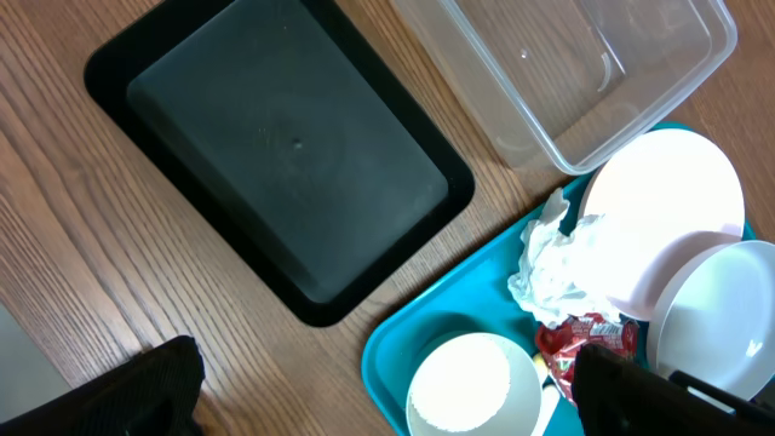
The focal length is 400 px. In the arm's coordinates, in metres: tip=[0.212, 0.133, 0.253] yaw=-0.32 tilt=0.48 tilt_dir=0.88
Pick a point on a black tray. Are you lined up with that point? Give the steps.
Black tray: at (254, 217)
Where the gripper would land: (333, 252)
Error right in the image ~ -0.068 m
Error up in the image ~ 0.031 m
Image right, in the arm's axes = (cos(yaw), sin(yaw)) = (cos(-0.32), sin(-0.32)) = (0.949, -0.315)
Image up, in the arm's axes = (-sin(yaw), cos(yaw)) = (0.315, 0.949)
Move = error right * image right + error up * image up = -0.068 * (0.949, -0.315) + 0.031 * (0.315, 0.949) = (-0.055, 0.051) m
Target = tip + move = (0.212, 0.133) + (-0.055, 0.051) = (0.157, 0.184) m
Length of the move = sqrt((-0.055)**2 + 0.051**2) = 0.075 m
Lined up (within 0.02 m)? 0.075 >= 0.02, so no
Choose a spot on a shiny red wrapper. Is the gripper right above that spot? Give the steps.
Shiny red wrapper: at (583, 331)
Where the gripper would land: (333, 252)
Error right in the image ~ 0.226 m
Error up in the image ~ -0.072 m
Image right, in the arm's axes = (cos(yaw), sin(yaw)) = (cos(-0.32), sin(-0.32)) = (0.949, -0.315)
Image up, in the arm's axes = (-sin(yaw), cos(yaw)) = (0.315, 0.949)
Move = error right * image right + error up * image up = 0.226 * (0.949, -0.315) + (-0.072) * (0.315, 0.949) = (0.192, -0.140) m
Target = tip + move = (0.212, 0.133) + (0.192, -0.140) = (0.404, -0.007) m
Length of the move = sqrt(0.192**2 + (-0.140)**2) = 0.238 m
Lined up (within 0.02 m)? 0.238 >= 0.02, so no
